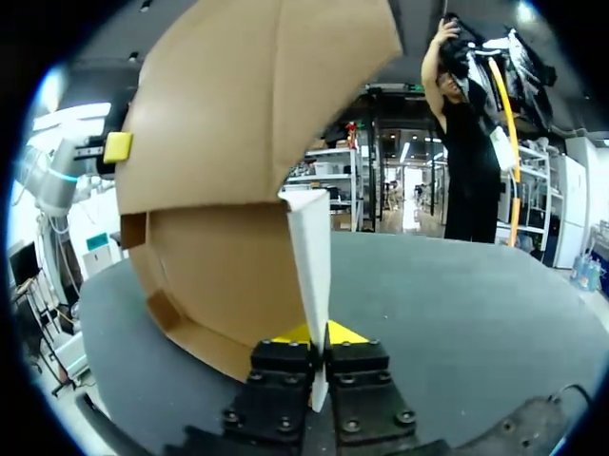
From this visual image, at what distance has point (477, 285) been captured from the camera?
0.251 m

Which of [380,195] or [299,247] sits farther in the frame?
[380,195]

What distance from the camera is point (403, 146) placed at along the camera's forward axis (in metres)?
4.111

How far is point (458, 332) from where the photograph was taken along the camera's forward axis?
0.164 meters

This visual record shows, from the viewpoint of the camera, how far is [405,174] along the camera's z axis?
14.389 feet

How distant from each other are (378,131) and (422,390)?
3.359 m

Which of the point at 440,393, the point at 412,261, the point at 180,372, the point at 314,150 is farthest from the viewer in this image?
the point at 314,150

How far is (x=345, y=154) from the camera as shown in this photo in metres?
2.560

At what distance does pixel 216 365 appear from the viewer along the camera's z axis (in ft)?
0.459

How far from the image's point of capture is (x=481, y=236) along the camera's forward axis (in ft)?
2.854

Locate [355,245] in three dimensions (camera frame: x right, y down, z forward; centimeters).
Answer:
(9.3, 0.3, 49.9)

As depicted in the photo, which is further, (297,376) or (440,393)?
(440,393)

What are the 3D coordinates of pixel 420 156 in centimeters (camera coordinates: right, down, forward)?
(246.2, -213.6, 404.9)

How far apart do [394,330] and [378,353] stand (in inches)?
5.33

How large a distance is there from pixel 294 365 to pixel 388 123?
13.457 ft

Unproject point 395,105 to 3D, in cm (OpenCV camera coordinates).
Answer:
(134.8, -243.1, 269.1)

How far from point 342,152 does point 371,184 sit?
59.9 cm

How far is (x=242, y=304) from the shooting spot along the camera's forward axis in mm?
142

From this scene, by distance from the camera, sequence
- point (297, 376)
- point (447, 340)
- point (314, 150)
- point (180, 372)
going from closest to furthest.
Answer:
point (297, 376)
point (180, 372)
point (447, 340)
point (314, 150)

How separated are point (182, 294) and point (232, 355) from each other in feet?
0.276

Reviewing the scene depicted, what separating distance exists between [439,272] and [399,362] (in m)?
0.232

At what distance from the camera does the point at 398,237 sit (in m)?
0.552

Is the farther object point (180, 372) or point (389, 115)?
point (389, 115)
